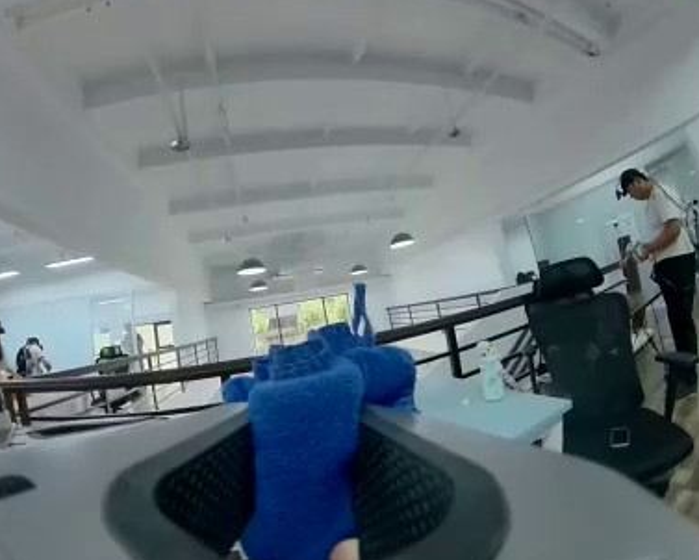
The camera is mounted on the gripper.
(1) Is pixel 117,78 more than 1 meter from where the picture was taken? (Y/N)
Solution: Y
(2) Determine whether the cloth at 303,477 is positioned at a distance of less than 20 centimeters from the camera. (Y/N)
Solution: Y
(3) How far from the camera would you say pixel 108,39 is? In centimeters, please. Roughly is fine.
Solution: 134 centimeters or so.
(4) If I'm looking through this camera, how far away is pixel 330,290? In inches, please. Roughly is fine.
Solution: About 315 inches.
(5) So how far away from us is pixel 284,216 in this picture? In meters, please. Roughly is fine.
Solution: I'd estimate 6.01 meters.
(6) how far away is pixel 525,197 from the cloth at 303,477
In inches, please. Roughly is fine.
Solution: 204 inches
